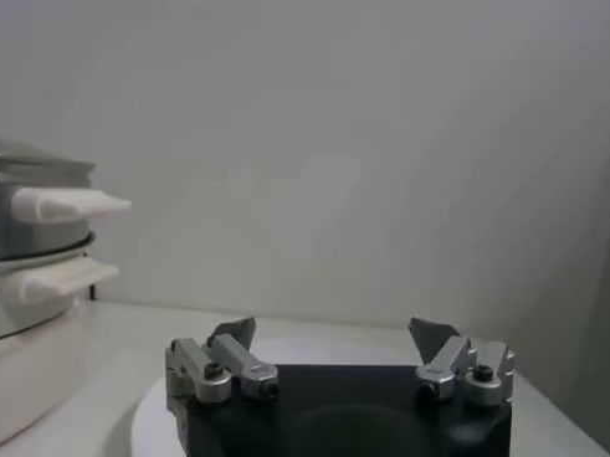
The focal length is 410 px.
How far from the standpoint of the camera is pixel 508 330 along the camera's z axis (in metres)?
0.659

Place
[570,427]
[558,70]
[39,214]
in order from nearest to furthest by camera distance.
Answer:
[39,214] → [570,427] → [558,70]

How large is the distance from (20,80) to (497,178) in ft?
2.458

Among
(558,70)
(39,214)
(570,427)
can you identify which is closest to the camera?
(39,214)

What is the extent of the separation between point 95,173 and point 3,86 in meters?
0.189

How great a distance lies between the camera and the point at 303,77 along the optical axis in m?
0.612

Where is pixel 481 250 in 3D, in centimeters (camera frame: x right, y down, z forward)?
(28.2, 3.5, 64.1)

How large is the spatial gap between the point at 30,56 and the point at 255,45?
343 millimetres

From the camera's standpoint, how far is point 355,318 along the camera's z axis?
655mm

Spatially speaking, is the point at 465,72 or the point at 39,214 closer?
the point at 39,214

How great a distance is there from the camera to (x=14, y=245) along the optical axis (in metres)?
0.291

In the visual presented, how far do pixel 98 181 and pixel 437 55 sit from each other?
553 mm

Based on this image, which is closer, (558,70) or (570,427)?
(570,427)

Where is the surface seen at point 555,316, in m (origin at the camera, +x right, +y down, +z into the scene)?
(0.414, 0.144, 0.655)

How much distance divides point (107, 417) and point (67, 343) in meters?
0.075

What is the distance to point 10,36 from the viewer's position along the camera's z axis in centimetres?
62.2

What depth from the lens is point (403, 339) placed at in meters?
0.621

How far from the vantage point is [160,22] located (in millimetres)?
613

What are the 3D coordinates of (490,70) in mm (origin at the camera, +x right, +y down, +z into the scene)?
(280, -239, 605)

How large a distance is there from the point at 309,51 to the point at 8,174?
1.473 feet

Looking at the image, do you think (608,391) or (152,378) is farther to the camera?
(608,391)

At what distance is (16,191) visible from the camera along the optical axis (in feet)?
0.944

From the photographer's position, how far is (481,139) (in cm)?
61.9
